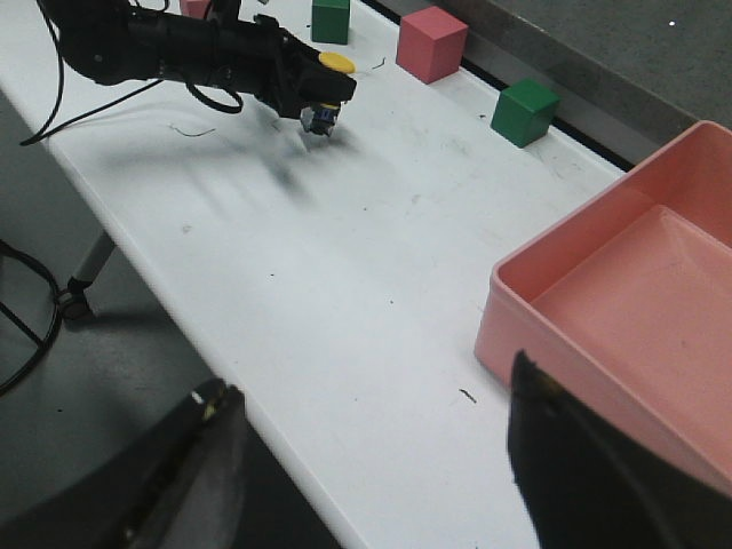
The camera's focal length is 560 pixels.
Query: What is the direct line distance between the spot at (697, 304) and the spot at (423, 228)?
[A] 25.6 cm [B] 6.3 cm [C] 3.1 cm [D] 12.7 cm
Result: A
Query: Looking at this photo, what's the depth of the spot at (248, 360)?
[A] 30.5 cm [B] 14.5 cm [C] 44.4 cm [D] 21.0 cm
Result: C
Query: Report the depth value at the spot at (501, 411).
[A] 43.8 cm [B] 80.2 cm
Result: A
